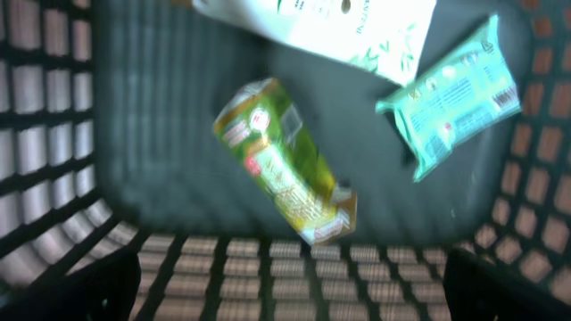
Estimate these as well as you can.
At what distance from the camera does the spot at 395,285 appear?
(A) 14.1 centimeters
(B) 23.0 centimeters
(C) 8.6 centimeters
B
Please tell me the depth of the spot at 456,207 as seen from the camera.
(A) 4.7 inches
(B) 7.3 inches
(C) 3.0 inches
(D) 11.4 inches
D
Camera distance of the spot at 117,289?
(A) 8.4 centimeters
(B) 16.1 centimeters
A
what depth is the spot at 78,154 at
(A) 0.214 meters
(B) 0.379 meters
A
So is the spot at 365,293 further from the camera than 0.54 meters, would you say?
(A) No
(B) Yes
A
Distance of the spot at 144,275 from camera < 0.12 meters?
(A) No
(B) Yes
A
